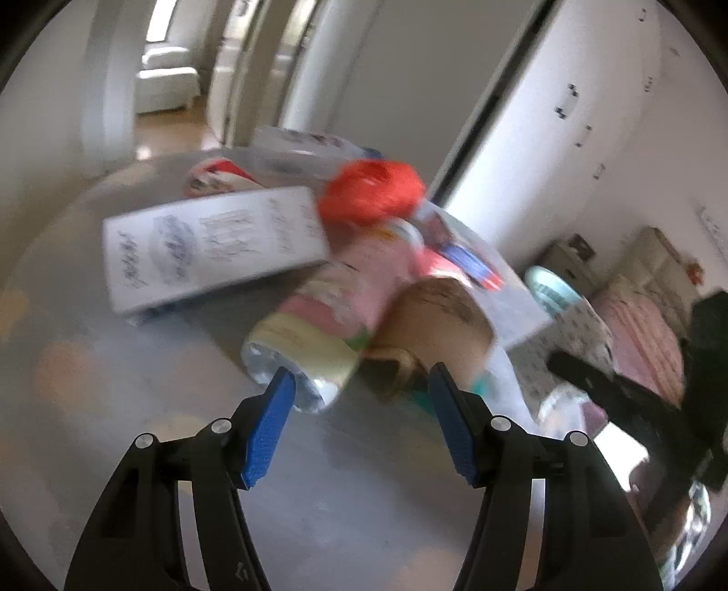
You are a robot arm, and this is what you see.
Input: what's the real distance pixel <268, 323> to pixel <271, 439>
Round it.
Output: 6 cm
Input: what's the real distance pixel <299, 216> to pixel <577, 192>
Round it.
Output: 195 cm
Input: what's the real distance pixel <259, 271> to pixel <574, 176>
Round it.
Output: 165 cm
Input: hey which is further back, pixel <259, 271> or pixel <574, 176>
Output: pixel <574, 176>
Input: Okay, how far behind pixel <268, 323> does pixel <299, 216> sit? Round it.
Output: 4 cm
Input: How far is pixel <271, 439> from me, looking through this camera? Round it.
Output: 8 cm
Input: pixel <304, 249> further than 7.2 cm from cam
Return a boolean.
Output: true
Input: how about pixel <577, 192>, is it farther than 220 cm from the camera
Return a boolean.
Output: false
